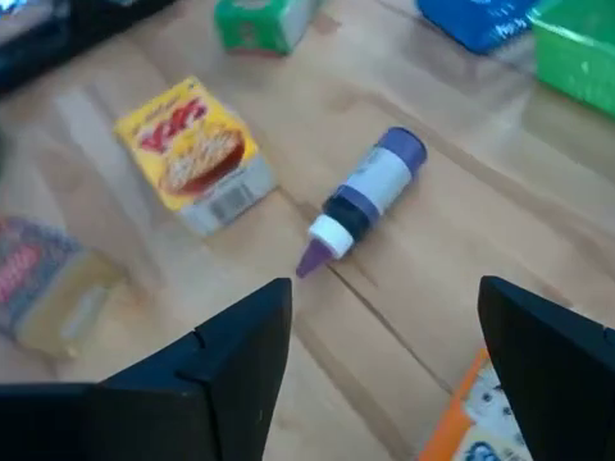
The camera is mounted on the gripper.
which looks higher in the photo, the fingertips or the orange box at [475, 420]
the fingertips
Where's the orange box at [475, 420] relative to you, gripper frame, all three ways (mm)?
right by 41 mm, down by 84 mm, forward by 43 mm
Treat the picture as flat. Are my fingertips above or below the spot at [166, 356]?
above
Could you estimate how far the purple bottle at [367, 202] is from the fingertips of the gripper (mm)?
154 mm
